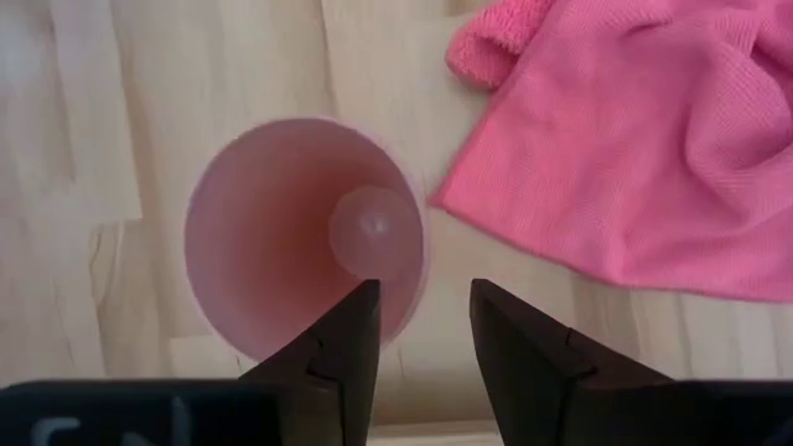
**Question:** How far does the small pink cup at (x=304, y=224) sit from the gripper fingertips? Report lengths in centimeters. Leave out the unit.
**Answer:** 10.6

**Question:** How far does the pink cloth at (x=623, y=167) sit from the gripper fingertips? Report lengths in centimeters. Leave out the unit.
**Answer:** 14.1

